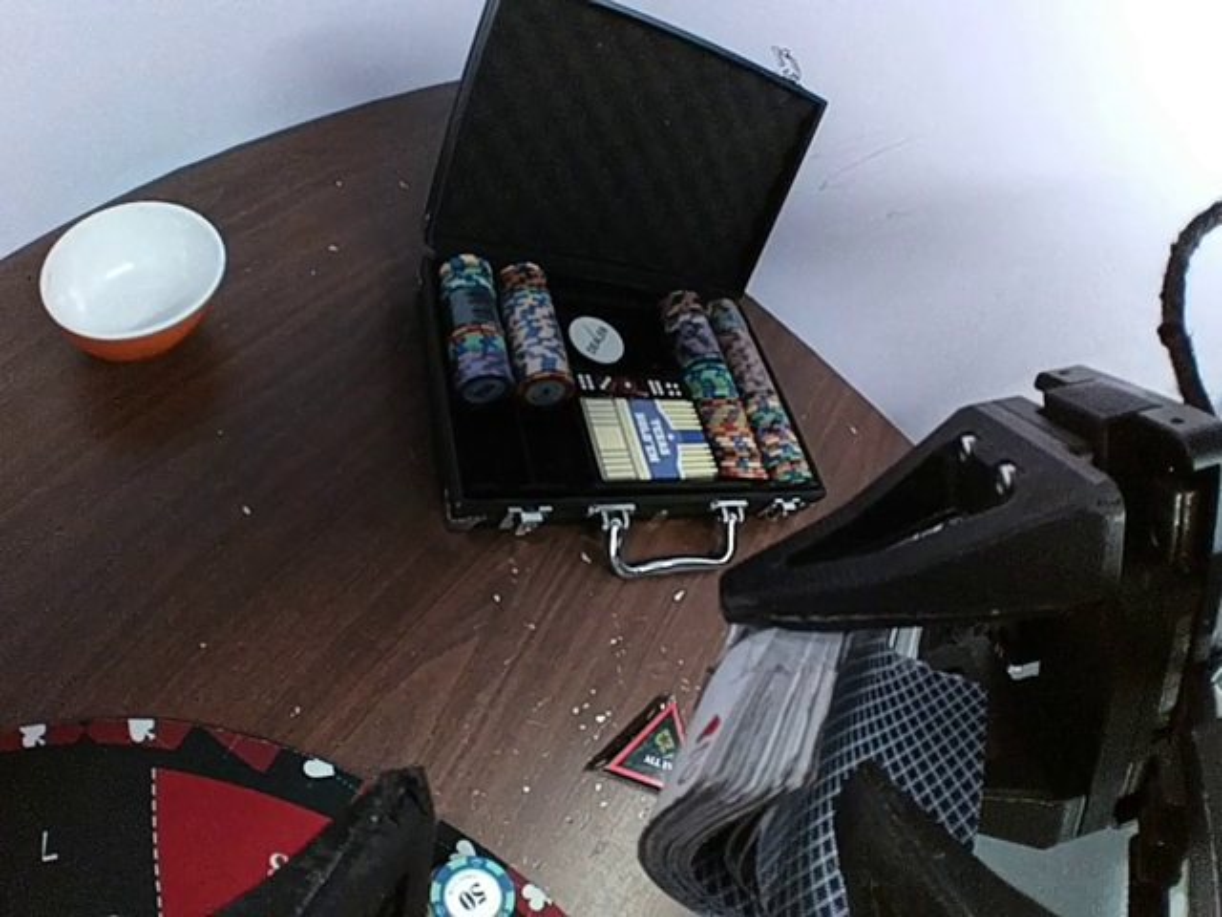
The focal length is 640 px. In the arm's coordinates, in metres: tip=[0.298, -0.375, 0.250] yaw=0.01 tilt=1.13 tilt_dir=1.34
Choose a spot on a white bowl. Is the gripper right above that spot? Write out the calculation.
White bowl: at (128, 281)
Going straight down, the gripper lands at: (635, 805)
Gap right in the image: about -0.259 m
Gap up in the image: about 0.266 m
Image right, in the arm's axes = (cos(yaw), sin(yaw)) = (cos(0.01), sin(0.01)) = (1.000, 0.010)
Image up, in the arm's axes = (-sin(yaw), cos(yaw)) = (-0.010, 1.000)
Move = gap right * image right + gap up * image up = -0.259 * (1.000, 0.010) + 0.266 * (-0.010, 1.000) = (-0.262, 0.263) m
Goal = tip + move = (0.298, -0.375) + (-0.262, 0.263) = (0.036, -0.112) m
Distance to move = sqrt((-0.262)^2 + 0.263^2) = 0.371 m
Lined up (within 0.02 m)? 0.371 >= 0.02, so no
